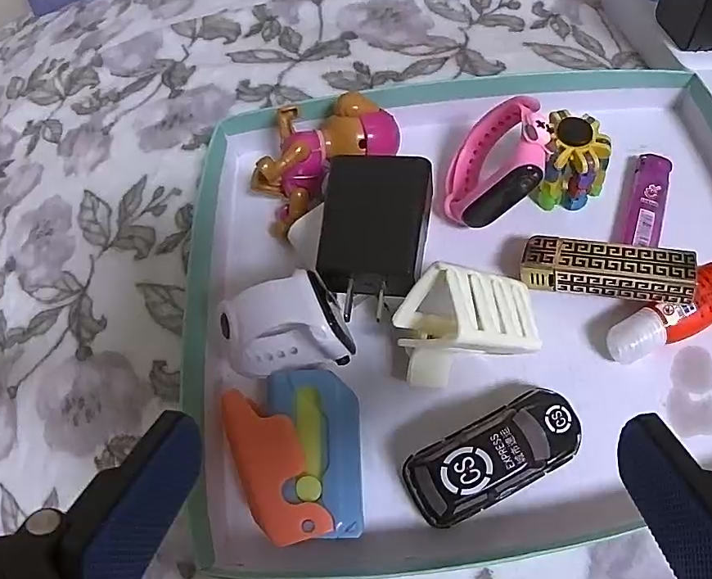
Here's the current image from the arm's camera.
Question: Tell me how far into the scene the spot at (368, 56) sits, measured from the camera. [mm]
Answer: The depth of the spot at (368, 56) is 317 mm.

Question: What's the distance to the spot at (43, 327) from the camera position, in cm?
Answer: The camera sees the spot at (43, 327) at a depth of 27 cm.

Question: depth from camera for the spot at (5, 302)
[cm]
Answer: Relative to the camera, the spot at (5, 302) sits at a depth of 28 cm.

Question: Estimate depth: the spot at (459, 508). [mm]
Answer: The depth of the spot at (459, 508) is 170 mm.

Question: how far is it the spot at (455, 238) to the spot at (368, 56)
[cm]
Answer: Measured in 3D, the distance from the spot at (455, 238) to the spot at (368, 56) is 16 cm.

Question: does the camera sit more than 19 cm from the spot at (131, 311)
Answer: yes

